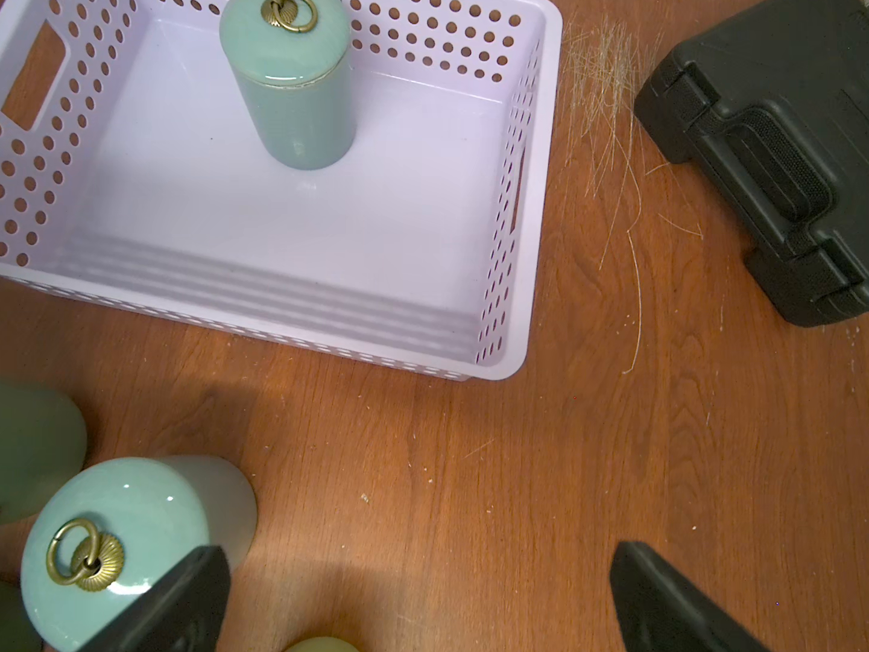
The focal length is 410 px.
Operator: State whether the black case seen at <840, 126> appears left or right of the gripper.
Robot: Relative to the gripper, the black case seen at <840, 126> is on the right.
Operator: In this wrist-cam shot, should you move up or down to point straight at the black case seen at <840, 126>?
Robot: To line up on the black case seen at <840, 126>, the camera view shows the gripper should go up.
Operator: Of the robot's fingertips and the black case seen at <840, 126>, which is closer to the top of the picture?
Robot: The black case seen at <840, 126> is nearer the top of the picture than the robot's fingertips.
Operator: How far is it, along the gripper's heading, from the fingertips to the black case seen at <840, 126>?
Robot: The approach-axis offset between the TCP and the black case seen at <840, 126> is 0.273 metres.
